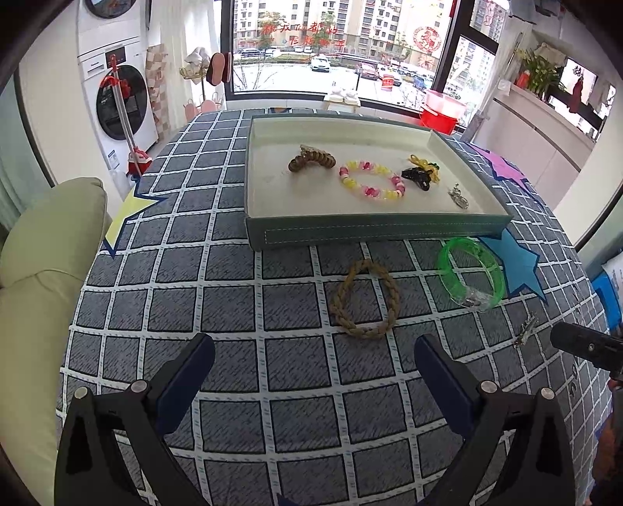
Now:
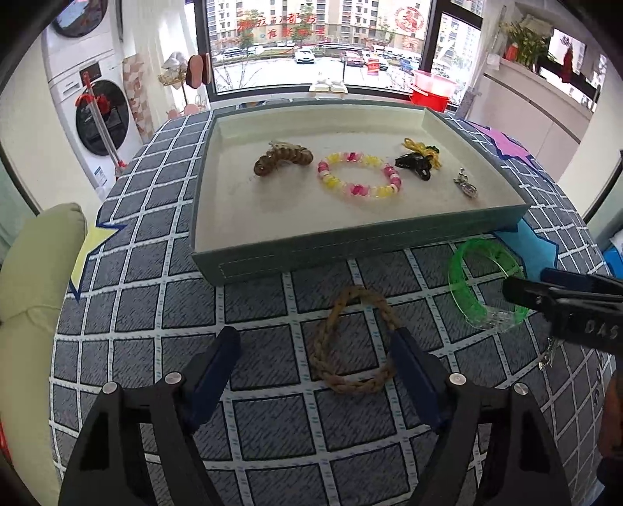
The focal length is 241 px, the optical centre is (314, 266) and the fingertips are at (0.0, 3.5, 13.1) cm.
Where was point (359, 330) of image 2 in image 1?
[367, 292]
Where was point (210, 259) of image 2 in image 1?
[260, 225]
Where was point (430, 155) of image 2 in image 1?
[431, 170]
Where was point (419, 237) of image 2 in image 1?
[416, 231]
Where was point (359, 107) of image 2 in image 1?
[375, 124]
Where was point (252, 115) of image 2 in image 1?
[284, 120]
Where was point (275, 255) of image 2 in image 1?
[309, 229]
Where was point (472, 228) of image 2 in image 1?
[459, 230]
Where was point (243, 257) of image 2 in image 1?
[284, 227]
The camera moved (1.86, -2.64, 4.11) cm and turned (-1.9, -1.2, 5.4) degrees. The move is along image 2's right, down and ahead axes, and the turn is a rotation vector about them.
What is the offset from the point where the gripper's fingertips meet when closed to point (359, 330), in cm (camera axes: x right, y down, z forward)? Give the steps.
Same point in image 1: (367, 292)
Lens distortion: small
Without the rotation = (367, 292) rotated by (1.9, 1.2, -5.4) degrees = (374, 279)
Disparity in y = 279 - 330 = -51 px
Pixels from centre = 279 - 266 = 13 px
Depth = (focal length × move down - pixels from centre × move ahead) / disparity = (241 × (-2.64) - 13 × 4.11) / (-51) = (-636.24 - 53.43) / (-51) = -689.67 / (-51) = 13.5 cm
Right of the camera = (x - centre x) × depth / focal length = (359 - 314) × 13.5 / 241 = 2.5 cm
Down from the camera = (y - centre y) × depth / focal length = (330 - 266) × 13.5 / 241 = 3.6 cm
Offset = (right, down, depth) - fingertips = (2.5, 3.6, 13.5) - (0.0, 3.5, 13.1) = (2.5, 0.1, 0.4) cm
Between the fingers? maybe
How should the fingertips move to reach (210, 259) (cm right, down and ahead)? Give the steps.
Same point in image 1: (260, 225)
Lens distortion: too large to triangulate
Depth ≈ 11.7 cm
Right of the camera ≈ -5.4 cm
Down from the camera ≈ -0.4 cm
Offset = (right, down, depth) - fingertips = (-5.4, -0.4, 11.7) - (0.0, 3.5, 13.1) = (-5.4, -3.9, -1.4) cm
Between the fingers? no
